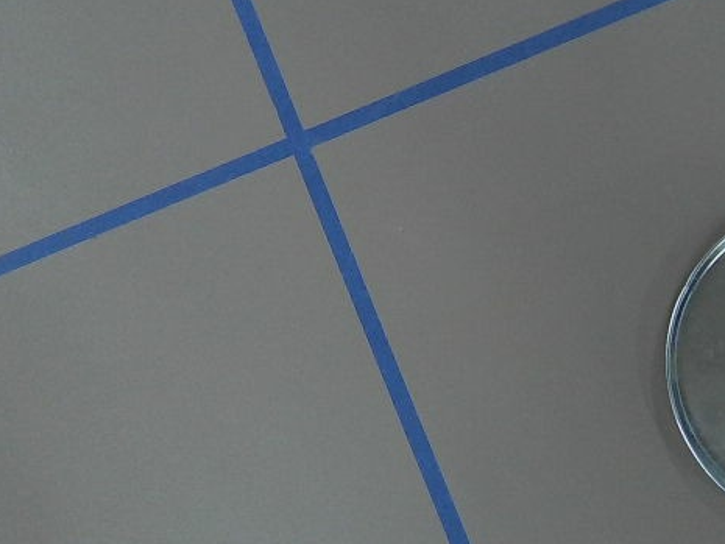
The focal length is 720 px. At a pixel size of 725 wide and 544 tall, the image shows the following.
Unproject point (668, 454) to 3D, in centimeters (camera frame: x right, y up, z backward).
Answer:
(16.3, -9.7, -38.0)

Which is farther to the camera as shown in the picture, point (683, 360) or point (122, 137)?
point (122, 137)

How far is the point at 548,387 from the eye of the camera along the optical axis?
386 millimetres

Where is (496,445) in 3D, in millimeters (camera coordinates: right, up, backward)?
(72, -93, -390)

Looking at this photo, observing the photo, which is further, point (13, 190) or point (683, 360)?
point (13, 190)

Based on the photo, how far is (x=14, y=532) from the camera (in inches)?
16.54

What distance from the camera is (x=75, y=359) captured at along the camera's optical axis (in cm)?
41.4

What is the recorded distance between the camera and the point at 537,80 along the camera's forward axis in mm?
381

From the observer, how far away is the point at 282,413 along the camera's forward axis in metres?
0.402

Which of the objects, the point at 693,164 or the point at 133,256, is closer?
the point at 693,164

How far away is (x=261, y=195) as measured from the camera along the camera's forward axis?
0.400m

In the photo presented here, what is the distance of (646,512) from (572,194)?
0.571ft

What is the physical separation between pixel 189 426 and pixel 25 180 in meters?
0.164

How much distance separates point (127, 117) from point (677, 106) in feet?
0.985

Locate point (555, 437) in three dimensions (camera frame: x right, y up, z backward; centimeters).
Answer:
(10.4, -8.9, -38.6)

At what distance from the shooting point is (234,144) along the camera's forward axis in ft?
1.314

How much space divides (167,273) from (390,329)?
0.126 metres

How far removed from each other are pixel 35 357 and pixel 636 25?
376 millimetres

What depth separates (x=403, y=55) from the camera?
1.276 feet

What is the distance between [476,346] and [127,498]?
8.19 inches

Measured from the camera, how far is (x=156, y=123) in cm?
40.5
